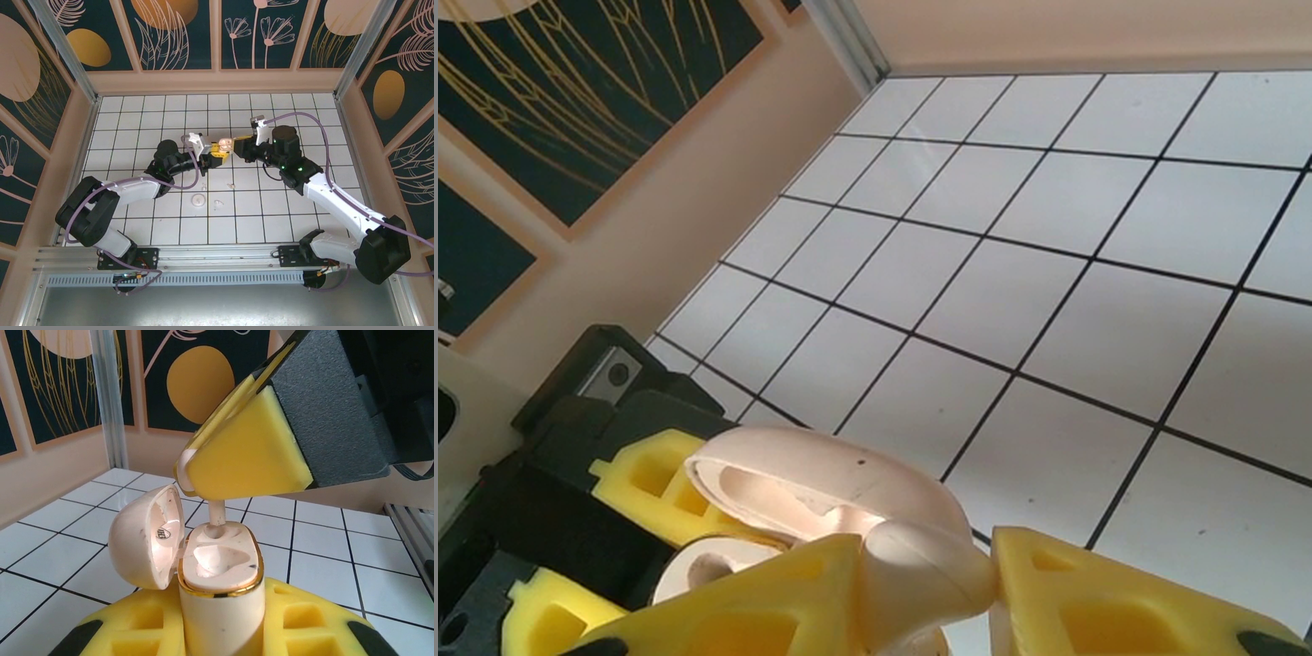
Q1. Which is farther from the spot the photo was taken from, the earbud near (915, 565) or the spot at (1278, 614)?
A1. The spot at (1278, 614)

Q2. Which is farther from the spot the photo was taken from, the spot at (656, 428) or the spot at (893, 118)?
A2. The spot at (893, 118)

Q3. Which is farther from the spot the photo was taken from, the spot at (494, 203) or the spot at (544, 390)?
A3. The spot at (494, 203)

